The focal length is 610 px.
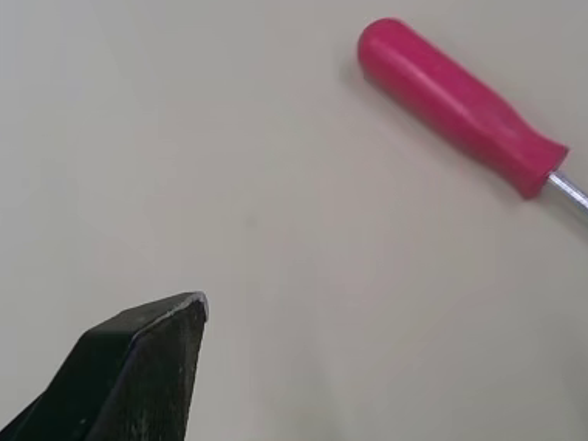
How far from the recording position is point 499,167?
20.6cm

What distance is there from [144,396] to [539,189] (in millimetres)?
165

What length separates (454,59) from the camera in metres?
0.238

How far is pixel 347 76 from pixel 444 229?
0.246ft

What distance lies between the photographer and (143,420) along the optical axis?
73mm

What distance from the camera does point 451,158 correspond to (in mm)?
218

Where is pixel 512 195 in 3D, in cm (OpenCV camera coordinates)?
(7.7, -0.9, 20.8)

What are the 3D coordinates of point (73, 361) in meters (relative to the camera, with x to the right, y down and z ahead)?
(-0.025, 0.016, 0.072)

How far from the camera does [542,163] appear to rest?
19.7 centimetres

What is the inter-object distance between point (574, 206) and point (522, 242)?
0.024 metres

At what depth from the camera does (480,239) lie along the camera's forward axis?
202 mm

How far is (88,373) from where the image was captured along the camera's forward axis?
69mm

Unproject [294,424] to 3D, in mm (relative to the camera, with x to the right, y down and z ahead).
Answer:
(0, 62, 182)

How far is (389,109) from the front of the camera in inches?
9.10

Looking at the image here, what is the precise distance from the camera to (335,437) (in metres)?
0.179
